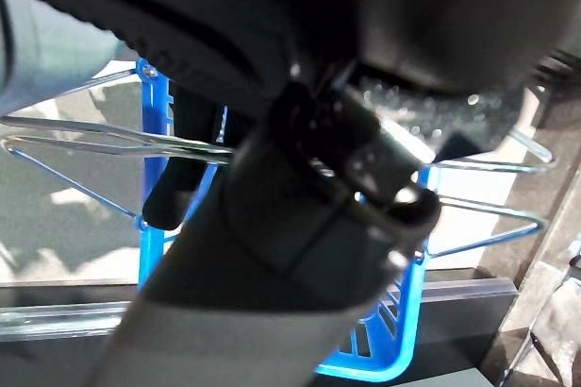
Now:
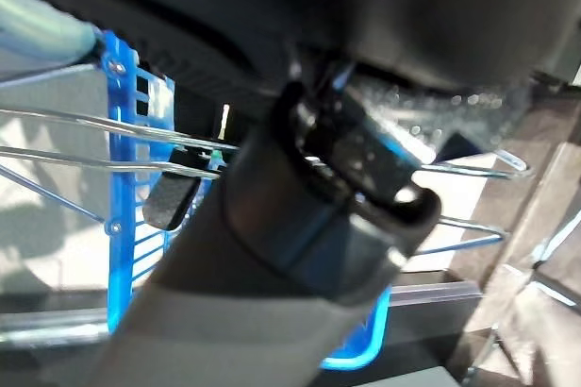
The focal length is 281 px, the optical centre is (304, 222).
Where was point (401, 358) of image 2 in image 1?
[433, 358]
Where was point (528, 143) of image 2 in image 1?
[561, 132]
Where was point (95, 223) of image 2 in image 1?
[129, 217]
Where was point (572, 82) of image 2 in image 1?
out of view
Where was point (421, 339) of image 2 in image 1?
[454, 338]
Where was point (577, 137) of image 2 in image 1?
out of view
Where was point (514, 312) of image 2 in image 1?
[552, 311]
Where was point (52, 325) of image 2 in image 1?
[91, 316]
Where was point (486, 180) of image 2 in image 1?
[515, 174]
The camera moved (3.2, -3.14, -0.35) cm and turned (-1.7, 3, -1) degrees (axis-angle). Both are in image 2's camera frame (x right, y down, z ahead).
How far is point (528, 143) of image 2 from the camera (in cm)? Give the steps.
Match in image 1: (561, 132)
Lens distortion: small
Without the rotation = (561, 132) rotated by (1.7, -3, 1) degrees = (539, 131)
Disparity in y = 131 - 143 = -12 px
Pixels from centre = 131 - 222 = -91 px
Depth = (focal length · move down - pixels from centre · move ahead) / disparity = (281 · (-3.14) - (-91) · (-0.35)) / (-12) = (-882.34 - 31.85) / (-12) = -914.19 / (-12) = 76.2 cm
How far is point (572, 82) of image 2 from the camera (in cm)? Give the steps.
Match in image 1: out of view, so can't triangulate
Estimated depth ≈ 60.9 cm
